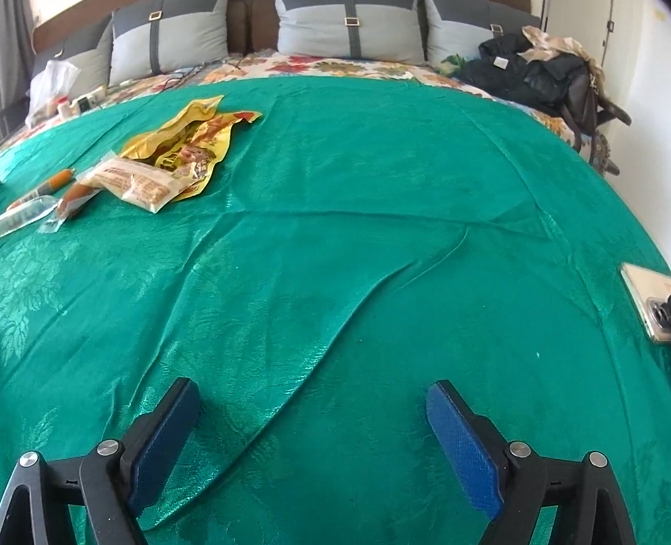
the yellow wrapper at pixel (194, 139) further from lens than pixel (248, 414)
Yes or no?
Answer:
yes
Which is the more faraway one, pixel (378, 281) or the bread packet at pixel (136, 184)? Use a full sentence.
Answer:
Of the two, pixel (378, 281) and the bread packet at pixel (136, 184), the farther is the bread packet at pixel (136, 184).
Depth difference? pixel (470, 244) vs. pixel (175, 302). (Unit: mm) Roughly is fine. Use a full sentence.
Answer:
Behind pixel (175, 302), at a greater camera distance, sits pixel (470, 244), by 38 millimeters.
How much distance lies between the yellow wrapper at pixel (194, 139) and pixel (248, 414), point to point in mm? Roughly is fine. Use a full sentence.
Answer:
Pixel (248, 414) lies at a distance from the yellow wrapper at pixel (194, 139) of about 230 millimeters.
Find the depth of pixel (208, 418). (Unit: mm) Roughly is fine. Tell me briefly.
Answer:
The camera is separated from pixel (208, 418) by 102 millimeters.
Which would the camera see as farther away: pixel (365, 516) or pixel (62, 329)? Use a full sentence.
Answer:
Given pixel (365, 516) and pixel (62, 329), the farther one from the lens is pixel (62, 329).
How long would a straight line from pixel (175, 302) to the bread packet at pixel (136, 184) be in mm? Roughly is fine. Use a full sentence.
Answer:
The distance separating pixel (175, 302) and the bread packet at pixel (136, 184) is roughly 108 millimeters.
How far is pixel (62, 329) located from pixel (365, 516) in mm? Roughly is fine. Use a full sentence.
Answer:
In the real scene, pixel (62, 329) and pixel (365, 516) are separated by 175 millimeters, point to point.
